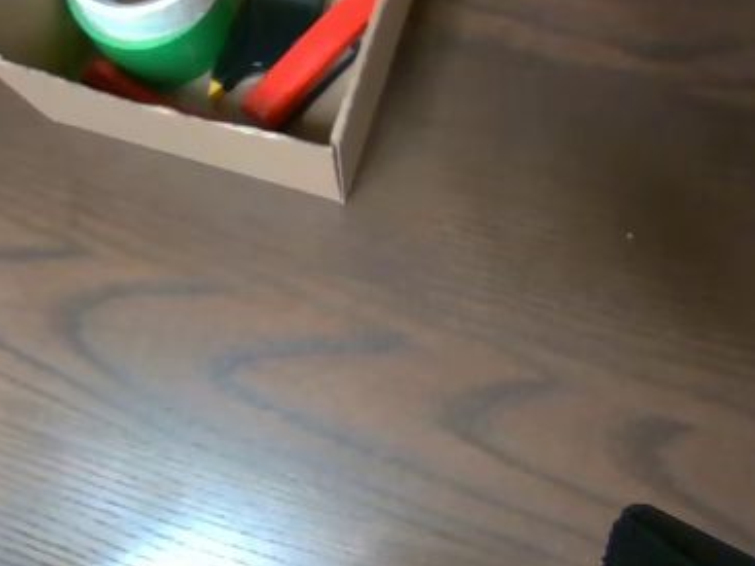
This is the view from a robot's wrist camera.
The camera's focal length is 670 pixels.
1. If you push the white tape roll sideways from its left side, as seen from the camera, does it move away from the gripper or toward the gripper?
toward the gripper
2. If the white tape roll slid sideways at a constant speed, which way, left or right, would get it out of the photo sooner?
left
